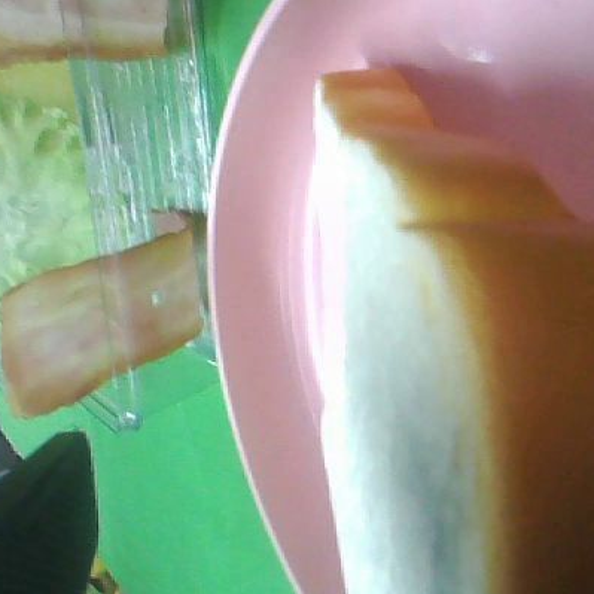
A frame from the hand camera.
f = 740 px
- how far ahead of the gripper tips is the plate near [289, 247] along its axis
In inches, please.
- Roughly 4.3 in ahead of the tips.
